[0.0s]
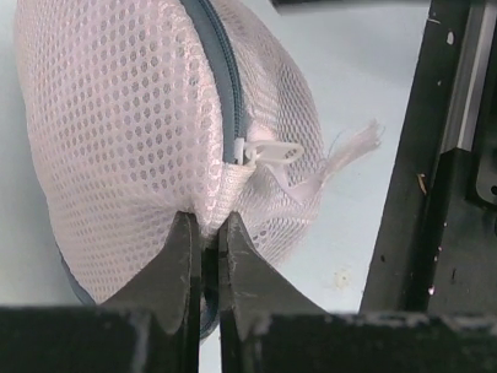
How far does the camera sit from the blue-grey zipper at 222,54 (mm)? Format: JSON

{"result_mm": 131}

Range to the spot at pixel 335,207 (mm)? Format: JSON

{"result_mm": 310}

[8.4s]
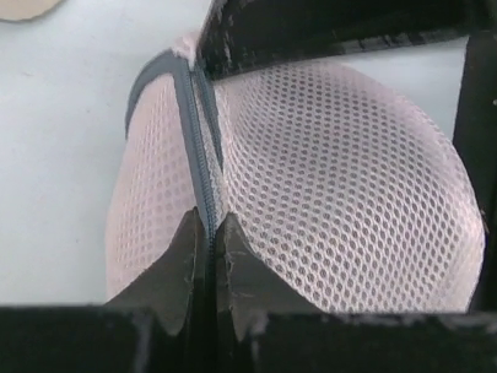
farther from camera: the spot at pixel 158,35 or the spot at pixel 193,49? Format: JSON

{"result": "spot at pixel 158,35"}

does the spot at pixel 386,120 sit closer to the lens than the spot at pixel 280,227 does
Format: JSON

{"result": false}

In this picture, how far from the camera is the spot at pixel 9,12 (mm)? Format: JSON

{"result_mm": 314}

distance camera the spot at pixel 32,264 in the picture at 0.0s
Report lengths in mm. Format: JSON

{"result_mm": 262}

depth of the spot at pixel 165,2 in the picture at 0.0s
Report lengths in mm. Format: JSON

{"result_mm": 131}

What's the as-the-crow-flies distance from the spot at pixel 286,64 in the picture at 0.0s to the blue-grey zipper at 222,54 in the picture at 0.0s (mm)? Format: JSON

{"result_mm": 58}

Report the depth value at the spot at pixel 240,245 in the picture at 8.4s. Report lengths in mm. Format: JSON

{"result_mm": 112}

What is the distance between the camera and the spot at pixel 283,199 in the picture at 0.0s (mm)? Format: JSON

{"result_mm": 171}

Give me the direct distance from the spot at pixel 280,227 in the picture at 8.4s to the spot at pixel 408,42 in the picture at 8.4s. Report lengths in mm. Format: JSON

{"result_mm": 74}

